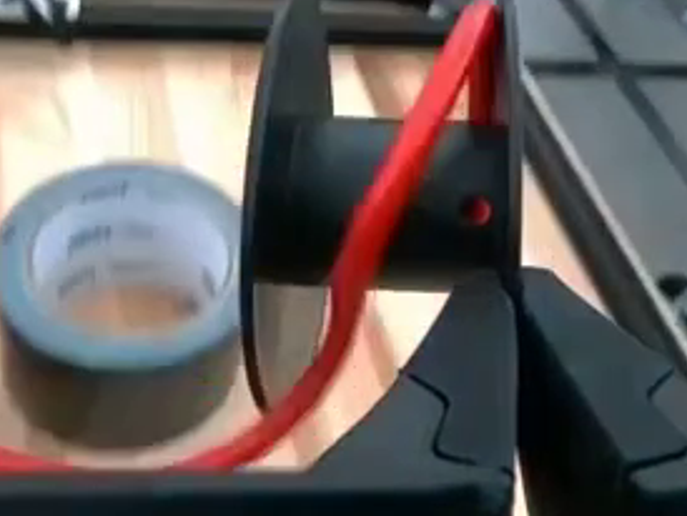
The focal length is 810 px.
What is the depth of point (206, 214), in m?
0.359
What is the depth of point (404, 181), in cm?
11.2
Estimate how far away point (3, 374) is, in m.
0.346
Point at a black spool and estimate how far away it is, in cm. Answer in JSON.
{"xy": [314, 154], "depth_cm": 12.0}
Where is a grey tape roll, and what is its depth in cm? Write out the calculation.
Location: (129, 224)
Opposite edges: (114, 166), (114, 447)
Size in pixels = 447 - 166 = 281 px
Actual size: about 11.9 cm
Distance = focal length * actual size / size in pixels = 810 * 11.9 / 281 = 34.3 cm
